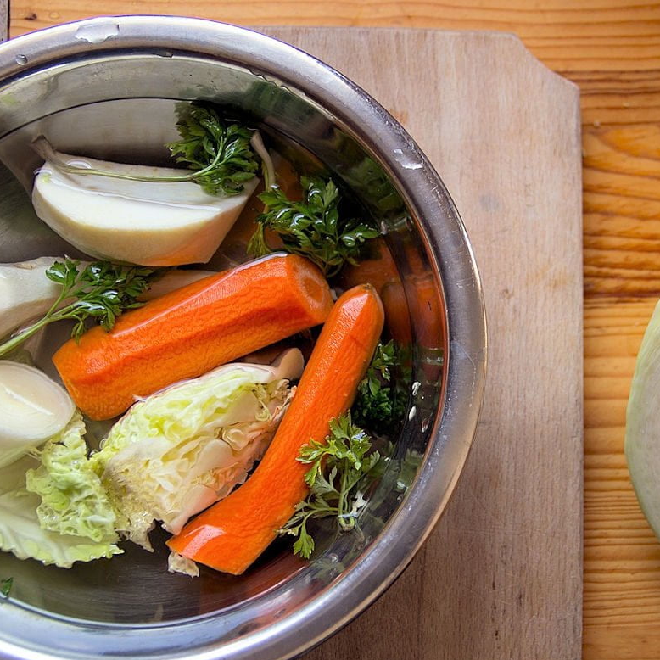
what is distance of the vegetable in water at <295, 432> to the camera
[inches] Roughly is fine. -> 19 inches.
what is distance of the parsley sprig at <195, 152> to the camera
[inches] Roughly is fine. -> 19 inches.
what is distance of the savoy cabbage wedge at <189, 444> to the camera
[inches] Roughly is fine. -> 18 inches.
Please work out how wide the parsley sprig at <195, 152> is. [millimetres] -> 33 millimetres.
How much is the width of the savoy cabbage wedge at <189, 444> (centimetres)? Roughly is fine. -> 5 centimetres.
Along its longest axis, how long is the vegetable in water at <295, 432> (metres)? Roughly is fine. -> 0.13 metres.
